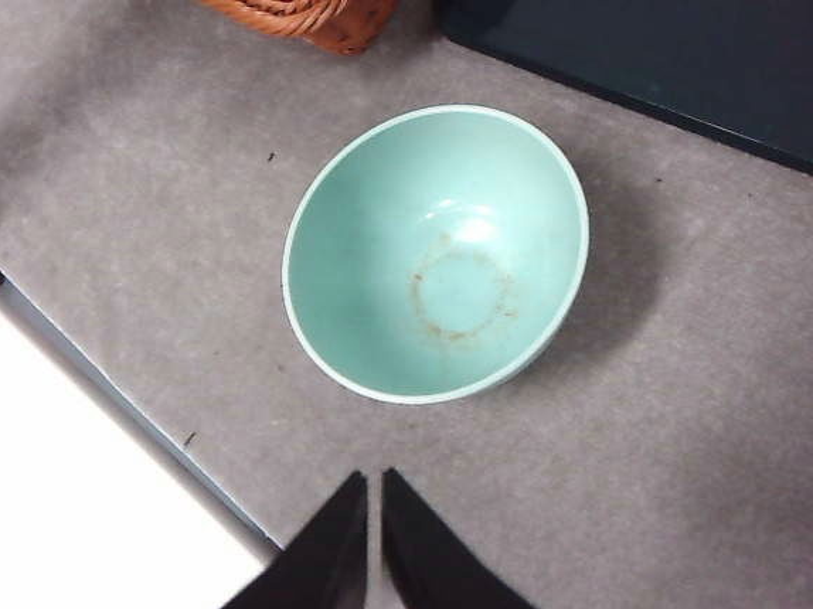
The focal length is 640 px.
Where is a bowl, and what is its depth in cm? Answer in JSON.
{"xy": [438, 254], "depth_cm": 29.1}
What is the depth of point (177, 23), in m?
0.406
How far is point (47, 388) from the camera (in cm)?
36.6
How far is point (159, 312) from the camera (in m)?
0.351
